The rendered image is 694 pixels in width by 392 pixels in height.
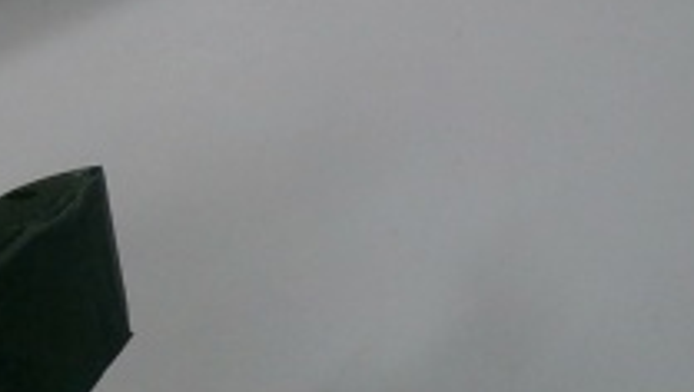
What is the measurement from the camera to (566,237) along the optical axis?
178 mm

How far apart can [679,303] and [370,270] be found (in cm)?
7.5

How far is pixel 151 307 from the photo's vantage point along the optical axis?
15.9 centimetres

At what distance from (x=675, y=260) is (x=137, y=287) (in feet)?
0.424

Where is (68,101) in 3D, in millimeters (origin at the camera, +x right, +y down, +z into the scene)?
(-73, -25, 195)

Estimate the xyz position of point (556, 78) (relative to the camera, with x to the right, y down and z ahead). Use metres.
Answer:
(0.063, -0.035, 0.214)

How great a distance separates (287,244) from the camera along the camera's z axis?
0.171m

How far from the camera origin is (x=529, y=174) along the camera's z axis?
190 mm

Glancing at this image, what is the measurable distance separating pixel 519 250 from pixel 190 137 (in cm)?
8.9

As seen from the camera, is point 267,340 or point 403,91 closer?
point 267,340

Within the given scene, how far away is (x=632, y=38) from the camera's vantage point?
0.751 feet

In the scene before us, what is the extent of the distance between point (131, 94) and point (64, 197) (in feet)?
0.377

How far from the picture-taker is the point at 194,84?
0.664 feet

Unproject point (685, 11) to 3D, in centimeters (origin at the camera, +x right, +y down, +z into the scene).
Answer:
(11.5, -6.2, 24.0)

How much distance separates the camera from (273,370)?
15.1 cm

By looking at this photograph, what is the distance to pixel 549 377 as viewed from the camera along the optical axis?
0.154 meters

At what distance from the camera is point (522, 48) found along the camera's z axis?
0.728 feet

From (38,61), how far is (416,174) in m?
0.109

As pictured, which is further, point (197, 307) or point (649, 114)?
point (649, 114)

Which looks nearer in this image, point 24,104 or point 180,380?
point 180,380
